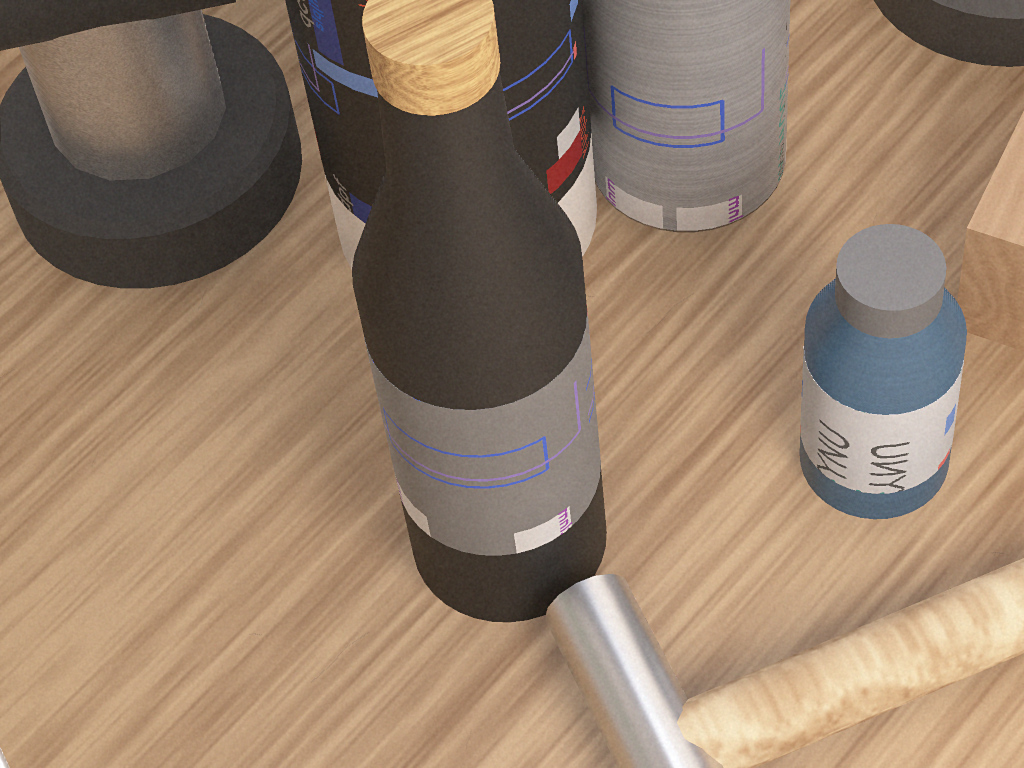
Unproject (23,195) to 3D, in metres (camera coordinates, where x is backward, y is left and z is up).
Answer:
(-0.769, 0.160, 0.062)

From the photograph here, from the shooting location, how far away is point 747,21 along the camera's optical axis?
70.1 cm

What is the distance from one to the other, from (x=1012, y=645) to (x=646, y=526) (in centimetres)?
11.8

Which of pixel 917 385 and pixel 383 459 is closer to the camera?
pixel 917 385

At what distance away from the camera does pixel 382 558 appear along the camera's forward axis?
71.9 centimetres

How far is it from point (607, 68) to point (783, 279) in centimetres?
9.6

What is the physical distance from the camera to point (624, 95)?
2.394ft

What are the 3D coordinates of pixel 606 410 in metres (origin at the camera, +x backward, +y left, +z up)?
(-0.744, -0.030, -0.008)

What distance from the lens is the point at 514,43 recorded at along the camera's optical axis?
2.202ft

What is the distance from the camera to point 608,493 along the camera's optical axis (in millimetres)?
726

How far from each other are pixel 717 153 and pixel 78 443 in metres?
0.224

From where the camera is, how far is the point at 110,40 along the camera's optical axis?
714 mm

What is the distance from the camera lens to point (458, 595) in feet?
2.287

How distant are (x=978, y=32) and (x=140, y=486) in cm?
32.1

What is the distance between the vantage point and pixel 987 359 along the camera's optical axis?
2.438 feet

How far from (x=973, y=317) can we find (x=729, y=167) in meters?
0.091

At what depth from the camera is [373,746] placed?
26.91 inches

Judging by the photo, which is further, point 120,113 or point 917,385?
point 120,113

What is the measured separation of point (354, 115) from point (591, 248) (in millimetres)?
117

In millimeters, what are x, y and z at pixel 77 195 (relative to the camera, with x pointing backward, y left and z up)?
(-765, 142, 62)
